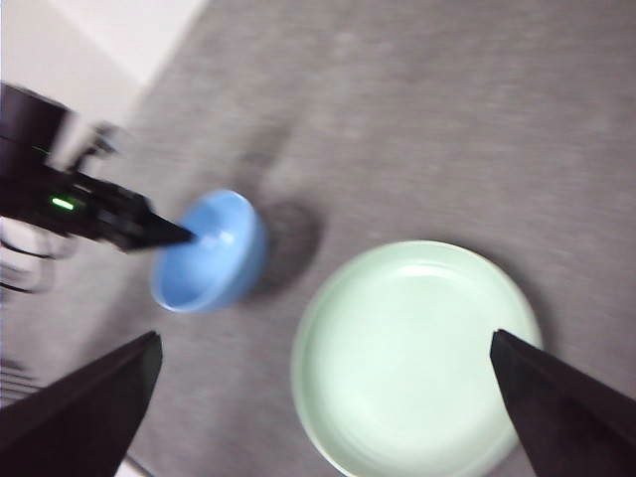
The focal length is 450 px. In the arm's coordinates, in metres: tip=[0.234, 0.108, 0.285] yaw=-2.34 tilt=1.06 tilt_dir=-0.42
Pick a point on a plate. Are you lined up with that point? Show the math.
Plate: pixel (417, 359)
Going straight down, the gripper lands at: (520, 464)
Error right in the picture ≈ -0.062 m
Error up in the picture ≈ 0.079 m
Picture right, in the arm's axes = (cos(yaw), sin(yaw)) = (cos(-2.34), sin(-2.34)) = (-0.696, -0.718)
Picture up, in the arm's axes = (-sin(yaw), cos(yaw)) = (0.718, -0.696)
Move = error right * picture right + error up * picture up = -0.062 * (-0.696, -0.718) + 0.079 * (0.718, -0.696) = (0.100, -0.010) m
Target = tip + move = (0.234, 0.108) + (0.100, -0.010) = (0.334, 0.098) m
Distance to move = sqrt(0.100^2 + (-0.010)^2) = 0.100 m
Lined up (within 0.02 m)? 0.100 >= 0.02, so no
